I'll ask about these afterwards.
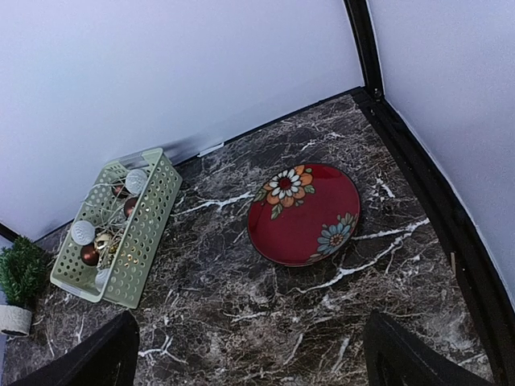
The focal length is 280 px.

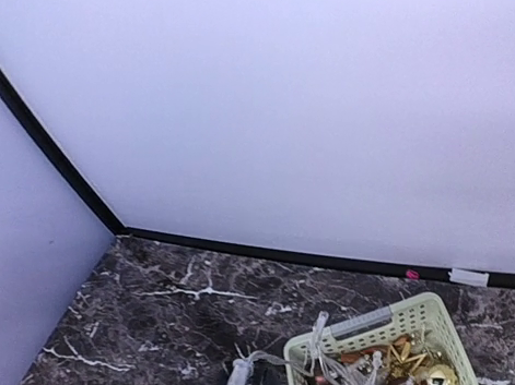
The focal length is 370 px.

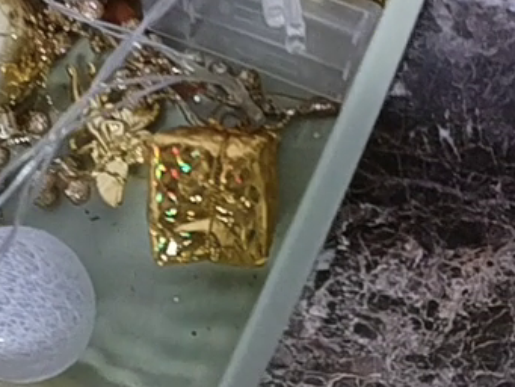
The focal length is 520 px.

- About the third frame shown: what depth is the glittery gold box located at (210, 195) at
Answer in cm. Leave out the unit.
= 13.5
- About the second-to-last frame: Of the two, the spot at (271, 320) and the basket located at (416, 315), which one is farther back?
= spot at (271, 320)
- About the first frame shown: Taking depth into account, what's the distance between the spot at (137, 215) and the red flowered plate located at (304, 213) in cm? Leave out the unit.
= 26.2
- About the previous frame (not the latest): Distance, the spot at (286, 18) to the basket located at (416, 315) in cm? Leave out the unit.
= 39.3
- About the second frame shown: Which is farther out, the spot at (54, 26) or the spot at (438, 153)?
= spot at (54, 26)
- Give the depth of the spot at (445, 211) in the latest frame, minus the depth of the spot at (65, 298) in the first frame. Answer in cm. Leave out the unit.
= -34.8
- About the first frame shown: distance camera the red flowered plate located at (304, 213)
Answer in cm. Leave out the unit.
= 37.1
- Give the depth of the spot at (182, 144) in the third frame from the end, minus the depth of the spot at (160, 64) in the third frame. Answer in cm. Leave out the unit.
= 41.1
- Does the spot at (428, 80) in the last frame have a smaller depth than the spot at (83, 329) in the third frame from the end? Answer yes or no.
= Yes.
